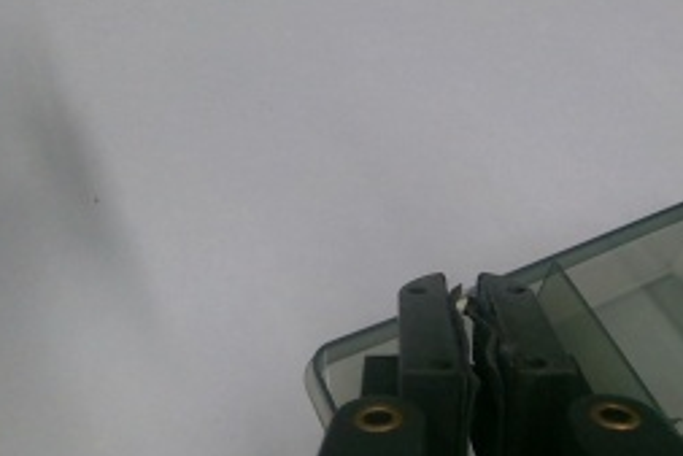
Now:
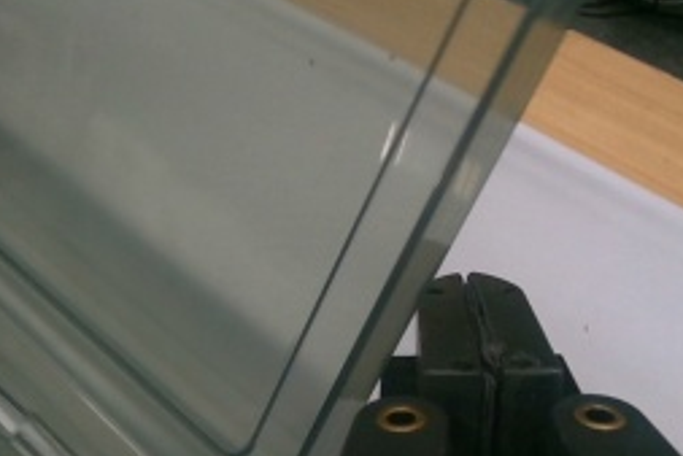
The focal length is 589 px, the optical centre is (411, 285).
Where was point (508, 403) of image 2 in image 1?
on the gripper
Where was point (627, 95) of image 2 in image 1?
out of view
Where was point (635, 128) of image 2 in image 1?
out of view
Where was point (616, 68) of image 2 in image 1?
out of view
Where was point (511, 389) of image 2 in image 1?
on the gripper
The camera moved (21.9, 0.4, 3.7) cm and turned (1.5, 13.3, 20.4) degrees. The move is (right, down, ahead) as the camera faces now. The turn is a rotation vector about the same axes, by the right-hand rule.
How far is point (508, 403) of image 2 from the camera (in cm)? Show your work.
Same point in image 1: it moves with the camera, so can't triangulate
Depth: about 7.8 cm
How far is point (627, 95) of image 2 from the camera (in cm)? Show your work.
Same point in image 1: out of view, so can't triangulate
Depth: about 25.8 cm
